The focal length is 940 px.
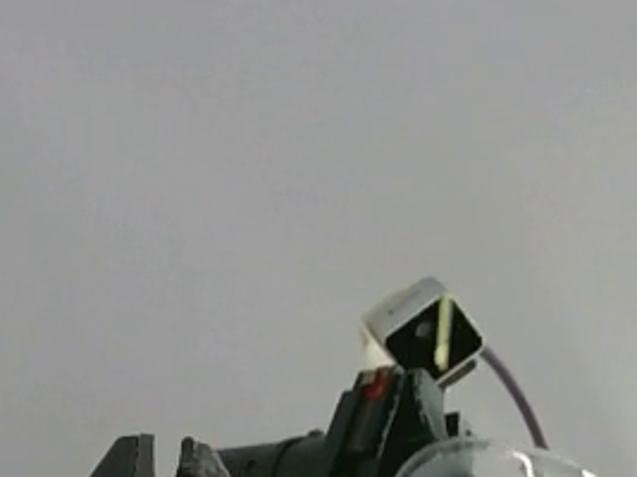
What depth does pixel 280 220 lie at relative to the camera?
0.790m

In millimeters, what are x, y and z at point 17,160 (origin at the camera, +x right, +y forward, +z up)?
(-242, 736, 64)

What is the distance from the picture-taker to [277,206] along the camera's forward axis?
2.584ft

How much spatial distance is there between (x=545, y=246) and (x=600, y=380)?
141 millimetres

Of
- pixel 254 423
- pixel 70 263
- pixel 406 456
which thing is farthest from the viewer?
pixel 254 423

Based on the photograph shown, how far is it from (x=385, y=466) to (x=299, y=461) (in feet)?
0.152

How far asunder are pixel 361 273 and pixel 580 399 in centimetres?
24.3

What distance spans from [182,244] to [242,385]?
0.137m

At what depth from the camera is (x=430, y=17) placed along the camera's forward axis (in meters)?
0.787

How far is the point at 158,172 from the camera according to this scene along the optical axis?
0.762 metres

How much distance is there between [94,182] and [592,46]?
16.46 inches

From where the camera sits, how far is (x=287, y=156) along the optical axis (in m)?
0.781

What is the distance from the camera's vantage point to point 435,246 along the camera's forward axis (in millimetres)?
824

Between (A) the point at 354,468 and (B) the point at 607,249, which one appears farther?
(B) the point at 607,249

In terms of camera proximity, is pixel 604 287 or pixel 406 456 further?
pixel 604 287

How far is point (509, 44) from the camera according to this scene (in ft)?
2.641

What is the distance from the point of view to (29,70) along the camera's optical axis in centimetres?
72.7

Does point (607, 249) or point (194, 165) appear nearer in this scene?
point (194, 165)

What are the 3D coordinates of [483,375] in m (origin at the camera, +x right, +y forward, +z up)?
(0.144, 0.857, -0.123)

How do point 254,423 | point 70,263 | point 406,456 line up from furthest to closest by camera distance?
1. point 254,423
2. point 70,263
3. point 406,456

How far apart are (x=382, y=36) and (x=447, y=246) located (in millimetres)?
183

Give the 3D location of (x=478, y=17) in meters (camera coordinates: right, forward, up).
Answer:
(0.122, 0.795, 0.173)

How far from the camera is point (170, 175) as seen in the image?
764 millimetres
